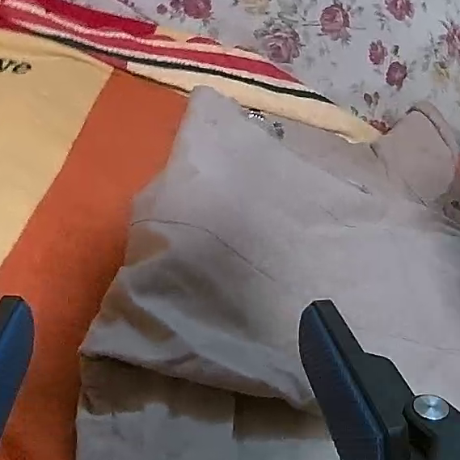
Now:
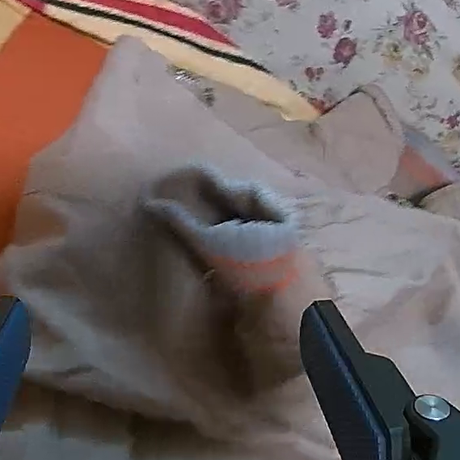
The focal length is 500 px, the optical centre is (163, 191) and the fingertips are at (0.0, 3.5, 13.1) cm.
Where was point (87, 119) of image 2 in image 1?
[177, 158]
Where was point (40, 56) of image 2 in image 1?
[129, 108]
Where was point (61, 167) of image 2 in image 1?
[160, 199]
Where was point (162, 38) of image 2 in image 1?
[233, 82]
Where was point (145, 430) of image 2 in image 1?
[246, 406]
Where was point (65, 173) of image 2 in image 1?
[163, 203]
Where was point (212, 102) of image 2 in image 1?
[282, 135]
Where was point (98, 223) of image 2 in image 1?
[194, 240]
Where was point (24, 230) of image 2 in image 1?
[134, 252]
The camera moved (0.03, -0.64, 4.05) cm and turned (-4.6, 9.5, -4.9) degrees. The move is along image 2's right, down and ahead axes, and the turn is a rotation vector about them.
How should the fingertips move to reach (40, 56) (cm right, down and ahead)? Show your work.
Same point in image 1: (129, 108)
Lens distortion: too large to triangulate
Estimated depth ~ 27.9 cm
Right of the camera ~ -7.2 cm
Down from the camera ~ -7.9 cm
From the fingertips = (right, down, depth) - fingertips = (-7.2, -7.9, 27.9) - (0.0, 3.5, 13.1) = (-7.2, -11.4, 14.8) cm
Would closing now pinch that exact spot? no
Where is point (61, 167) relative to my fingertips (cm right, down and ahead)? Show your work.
Same point in image 1: (160, 199)
Lens distortion: too large to triangulate
Estimated depth ~ 19.1 cm
Right of the camera = (x - centre x) * depth / focal length = (61 - 163) * 19.1 / 500 = -3.9 cm
Down from the camera = (y - centre y) * depth / focal length = (167 - 191) * 19.1 / 500 = -0.9 cm
From the fingertips = (right, down, depth) - fingertips = (-3.9, -0.9, 19.1) - (0.0, 3.5, 13.1) = (-3.9, -4.4, 6.0) cm
Would closing now pinch that exact spot? no
